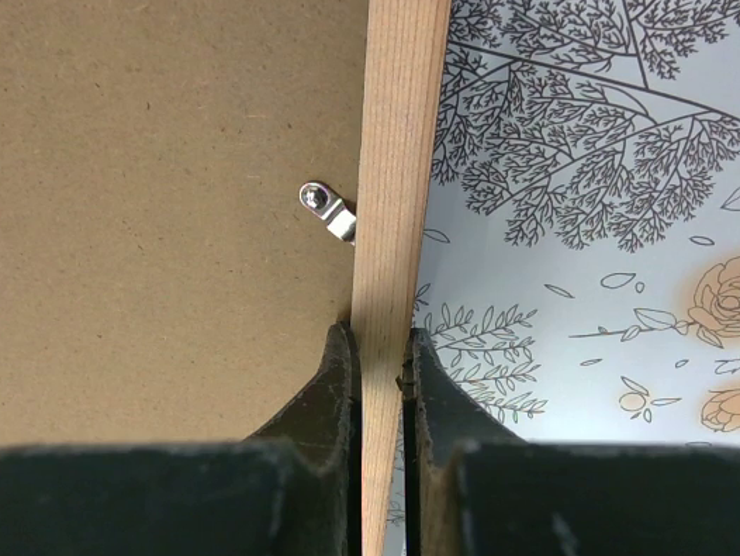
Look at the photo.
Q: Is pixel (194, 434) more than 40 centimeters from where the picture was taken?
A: Nope.
